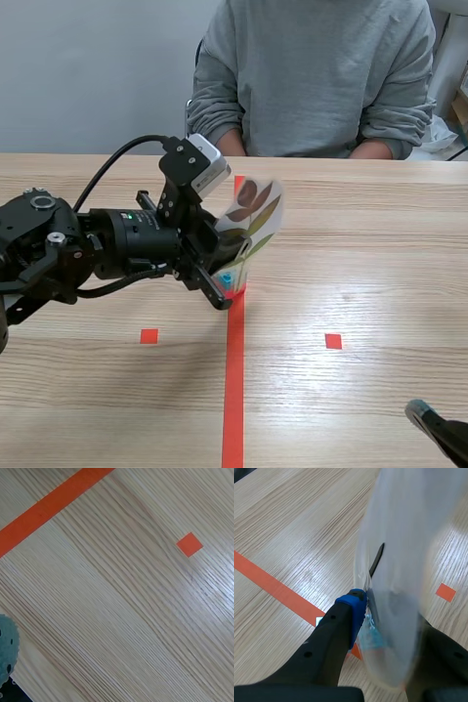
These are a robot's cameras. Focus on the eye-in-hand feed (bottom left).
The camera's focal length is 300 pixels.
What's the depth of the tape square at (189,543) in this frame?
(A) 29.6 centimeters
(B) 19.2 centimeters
(A) 29.6 centimeters
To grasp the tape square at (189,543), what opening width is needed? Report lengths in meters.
0.021 meters
